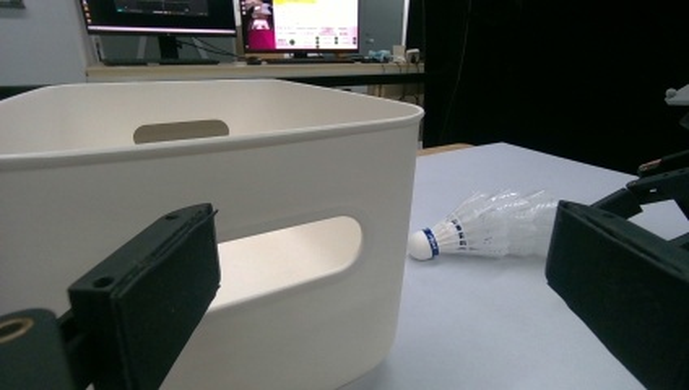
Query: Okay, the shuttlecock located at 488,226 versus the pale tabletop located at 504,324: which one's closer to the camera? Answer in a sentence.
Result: The pale tabletop is closer.
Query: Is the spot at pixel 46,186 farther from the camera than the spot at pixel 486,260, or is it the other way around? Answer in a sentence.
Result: The spot at pixel 486,260 is the more distant one.
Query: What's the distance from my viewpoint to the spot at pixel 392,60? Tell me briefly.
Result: Looks like 187.1 centimeters.
